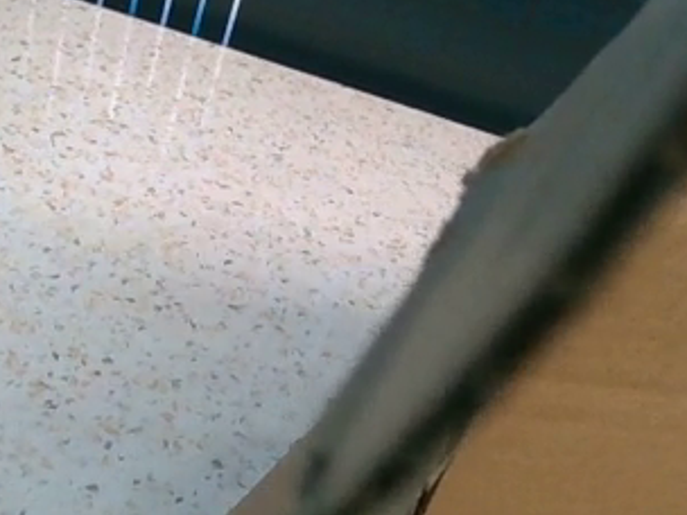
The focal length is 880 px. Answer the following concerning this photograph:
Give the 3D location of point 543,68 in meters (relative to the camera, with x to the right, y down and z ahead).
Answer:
(0.117, -0.111, 0.517)

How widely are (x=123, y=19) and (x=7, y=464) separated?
0.294 m

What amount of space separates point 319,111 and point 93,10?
5.27 inches

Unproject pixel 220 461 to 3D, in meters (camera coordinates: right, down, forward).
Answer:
(-0.039, 0.064, 0.276)

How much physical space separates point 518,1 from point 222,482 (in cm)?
33.6

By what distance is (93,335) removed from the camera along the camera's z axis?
298 millimetres

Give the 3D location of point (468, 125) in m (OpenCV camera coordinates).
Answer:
(0.077, -0.081, 0.539)

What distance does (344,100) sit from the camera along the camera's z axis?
48.8 cm

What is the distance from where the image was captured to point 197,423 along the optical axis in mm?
285

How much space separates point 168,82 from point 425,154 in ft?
0.459

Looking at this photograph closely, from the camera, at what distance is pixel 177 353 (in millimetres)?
305

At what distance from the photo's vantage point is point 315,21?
1.649 ft

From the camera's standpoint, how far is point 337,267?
0.371 metres

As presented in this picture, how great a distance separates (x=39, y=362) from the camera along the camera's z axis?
0.282 metres

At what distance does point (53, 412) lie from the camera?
0.884 ft

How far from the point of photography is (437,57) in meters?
0.514

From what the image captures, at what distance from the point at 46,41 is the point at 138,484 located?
0.258m

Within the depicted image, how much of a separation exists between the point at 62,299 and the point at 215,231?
77 mm
